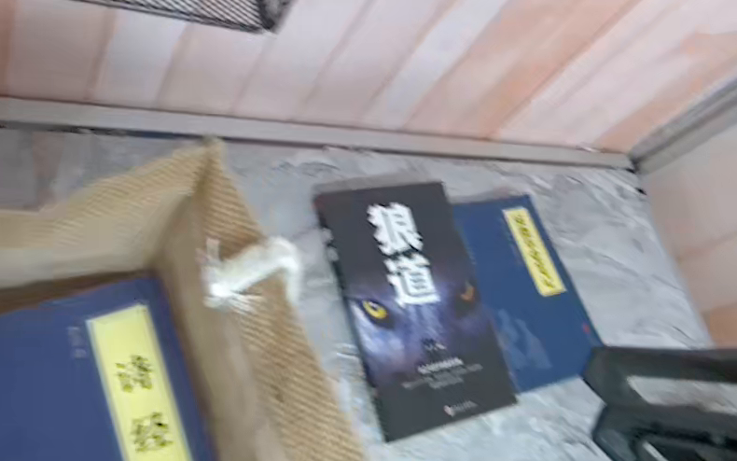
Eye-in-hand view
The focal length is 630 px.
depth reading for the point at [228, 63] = 53.1 cm.
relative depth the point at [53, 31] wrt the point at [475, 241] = -22.3 cm.
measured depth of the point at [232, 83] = 55.6 cm.
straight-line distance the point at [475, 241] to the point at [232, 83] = 28.3 cm.
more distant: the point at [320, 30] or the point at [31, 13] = The point at [320, 30].
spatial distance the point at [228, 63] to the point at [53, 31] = 14.9 cm.
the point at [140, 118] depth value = 52.7 cm.
